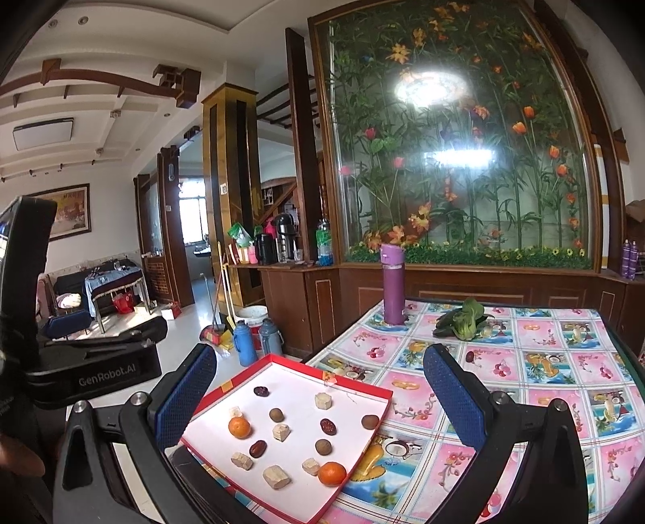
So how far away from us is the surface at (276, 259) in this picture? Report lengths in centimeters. Somewhere near 193.9 cm.
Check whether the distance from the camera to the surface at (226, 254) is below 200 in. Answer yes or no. yes
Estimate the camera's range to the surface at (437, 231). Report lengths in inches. It's about 53.9 in away.
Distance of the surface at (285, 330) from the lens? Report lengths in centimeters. Close to 187.4 cm.
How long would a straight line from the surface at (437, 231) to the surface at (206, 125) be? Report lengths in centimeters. roughly 235.8 cm
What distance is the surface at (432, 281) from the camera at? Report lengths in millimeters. It's about 1343 mm away.
